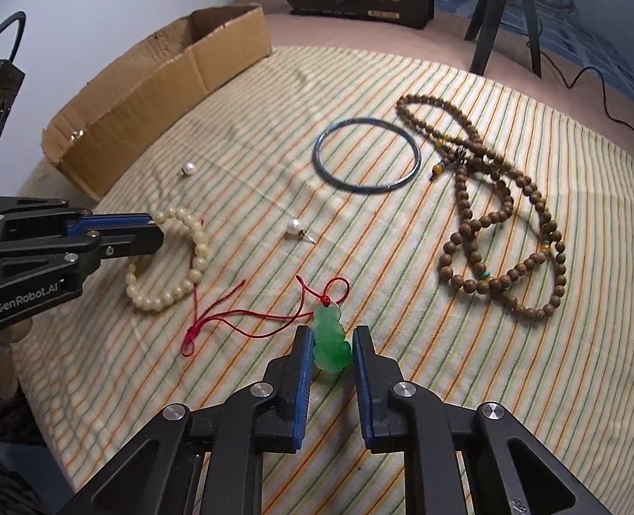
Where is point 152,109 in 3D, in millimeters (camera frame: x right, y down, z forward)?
(-145, -128, 198)

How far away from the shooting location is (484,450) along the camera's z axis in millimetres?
51

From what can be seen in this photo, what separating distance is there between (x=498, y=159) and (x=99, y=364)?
281 mm

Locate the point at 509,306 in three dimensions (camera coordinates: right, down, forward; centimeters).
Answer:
(9.4, 2.4, 11.7)

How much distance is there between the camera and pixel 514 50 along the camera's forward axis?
0.833ft

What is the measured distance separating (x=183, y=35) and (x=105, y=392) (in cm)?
43.1

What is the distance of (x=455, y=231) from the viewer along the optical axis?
14.2 cm

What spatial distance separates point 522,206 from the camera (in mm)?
141

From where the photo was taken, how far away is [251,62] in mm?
255

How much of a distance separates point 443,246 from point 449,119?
4.59 inches

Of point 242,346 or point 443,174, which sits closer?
point 242,346

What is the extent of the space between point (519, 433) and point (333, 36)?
1.323 ft

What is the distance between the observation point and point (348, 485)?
0.097 metres

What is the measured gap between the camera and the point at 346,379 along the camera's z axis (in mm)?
120

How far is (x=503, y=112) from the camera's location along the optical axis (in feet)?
0.604

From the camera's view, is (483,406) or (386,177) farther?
(386,177)

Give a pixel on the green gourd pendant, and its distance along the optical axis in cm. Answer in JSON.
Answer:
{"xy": [332, 338], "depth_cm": 11.8}

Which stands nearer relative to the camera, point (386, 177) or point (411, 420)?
point (411, 420)
